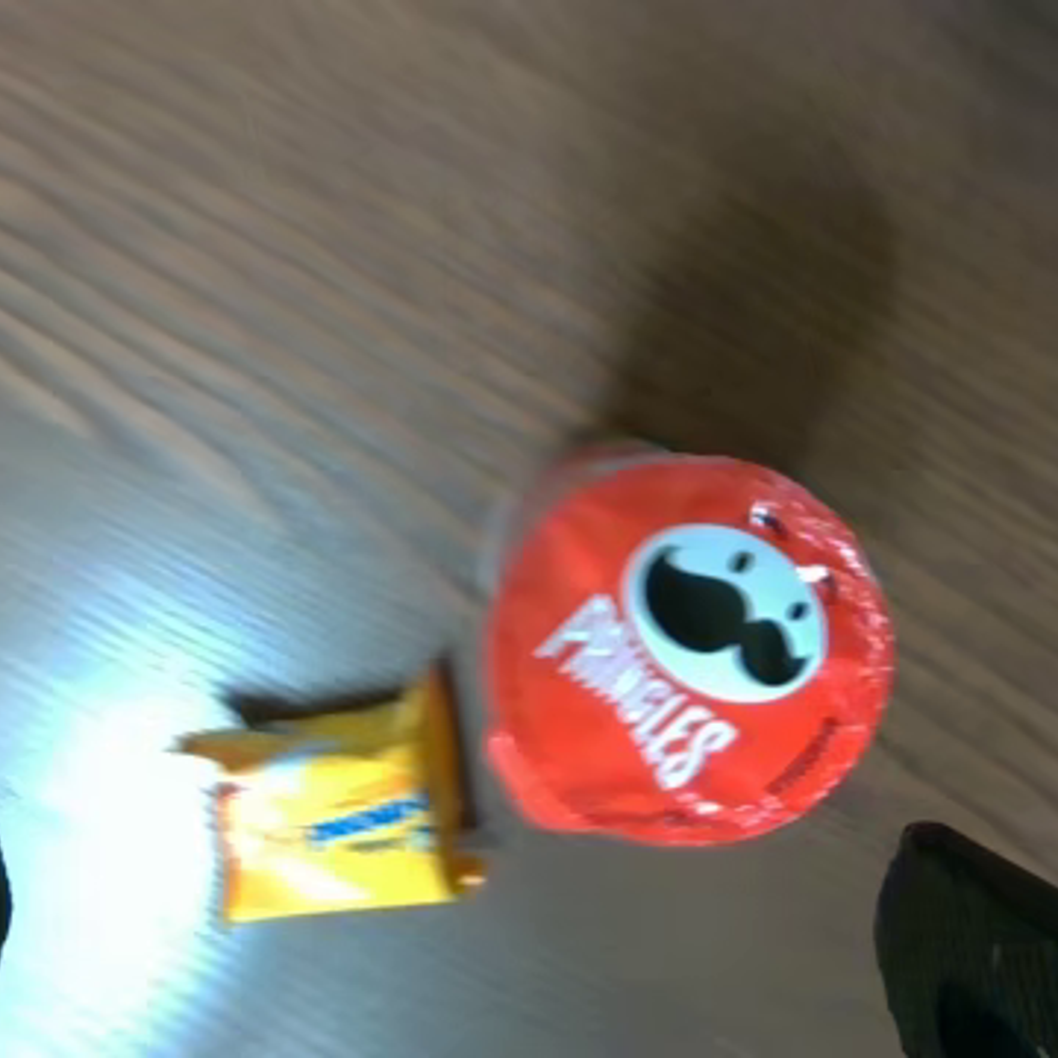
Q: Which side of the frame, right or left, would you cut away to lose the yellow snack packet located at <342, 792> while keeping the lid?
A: left
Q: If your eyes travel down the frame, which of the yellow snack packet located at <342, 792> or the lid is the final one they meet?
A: the yellow snack packet
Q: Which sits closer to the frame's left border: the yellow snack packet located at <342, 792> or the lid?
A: the yellow snack packet
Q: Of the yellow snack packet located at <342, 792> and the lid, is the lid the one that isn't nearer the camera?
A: no
